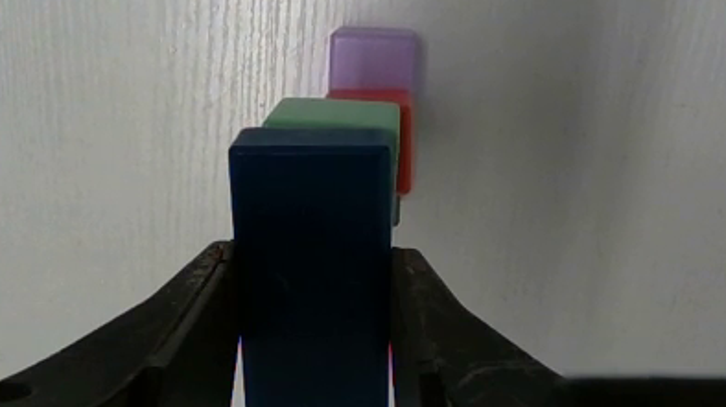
The horizontal offset in the image from the tool tip to the green block located at (x=295, y=111) is 5 millimetres left.
The gap between the jaw tips and the dark blue block located at (x=312, y=188) is about 21 millimetres.
